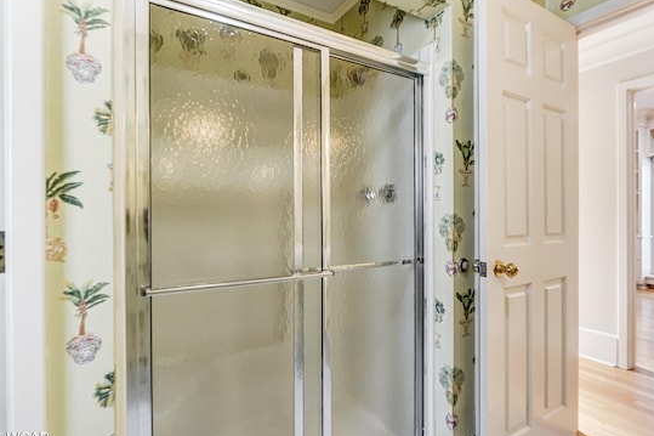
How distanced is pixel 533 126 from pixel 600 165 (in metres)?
1.82

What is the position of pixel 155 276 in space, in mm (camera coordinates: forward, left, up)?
(1232, 554, -187)

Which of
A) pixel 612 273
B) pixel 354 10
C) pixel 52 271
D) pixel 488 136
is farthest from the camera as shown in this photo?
pixel 612 273

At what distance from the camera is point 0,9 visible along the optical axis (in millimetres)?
828

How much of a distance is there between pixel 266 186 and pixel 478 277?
2.94 ft

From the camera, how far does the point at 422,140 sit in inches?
64.2

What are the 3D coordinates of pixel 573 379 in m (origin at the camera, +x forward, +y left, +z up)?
(1.73, -1.18, -0.77)

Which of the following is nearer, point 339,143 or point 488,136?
point 488,136

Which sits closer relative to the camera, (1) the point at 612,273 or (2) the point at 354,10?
(2) the point at 354,10

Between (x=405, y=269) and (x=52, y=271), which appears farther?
(x=405, y=269)

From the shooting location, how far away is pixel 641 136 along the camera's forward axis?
5084mm

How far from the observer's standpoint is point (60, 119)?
88 centimetres

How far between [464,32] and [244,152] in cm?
107

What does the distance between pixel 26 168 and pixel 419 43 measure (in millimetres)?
1527

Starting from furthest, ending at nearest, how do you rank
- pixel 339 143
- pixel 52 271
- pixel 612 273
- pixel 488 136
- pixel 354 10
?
pixel 612 273, pixel 354 10, pixel 339 143, pixel 488 136, pixel 52 271

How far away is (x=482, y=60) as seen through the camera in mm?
1339

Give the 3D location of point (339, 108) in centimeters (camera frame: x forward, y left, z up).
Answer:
(160, -6, 49)

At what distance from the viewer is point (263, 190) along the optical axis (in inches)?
57.1

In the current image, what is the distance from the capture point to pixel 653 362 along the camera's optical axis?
2673 millimetres

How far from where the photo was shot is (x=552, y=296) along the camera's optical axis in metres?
1.63

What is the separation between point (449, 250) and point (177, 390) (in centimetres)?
117

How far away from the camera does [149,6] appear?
1.10 meters

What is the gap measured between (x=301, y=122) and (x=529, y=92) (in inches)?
38.3
